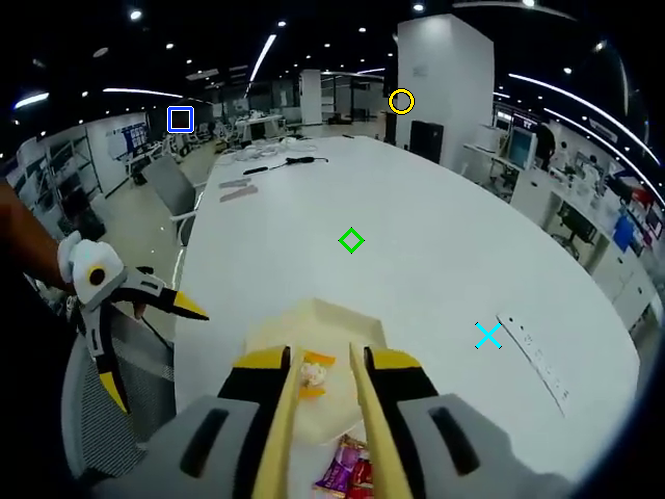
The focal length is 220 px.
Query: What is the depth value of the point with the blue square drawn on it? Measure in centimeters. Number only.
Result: 438.9
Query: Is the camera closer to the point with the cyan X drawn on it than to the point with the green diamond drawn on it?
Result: Yep.
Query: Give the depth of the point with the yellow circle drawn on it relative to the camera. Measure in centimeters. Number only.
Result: 253.0
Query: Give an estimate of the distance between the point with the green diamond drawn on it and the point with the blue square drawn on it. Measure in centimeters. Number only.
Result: 699.5
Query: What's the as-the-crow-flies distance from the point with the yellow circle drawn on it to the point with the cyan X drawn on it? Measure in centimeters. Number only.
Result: 334.0
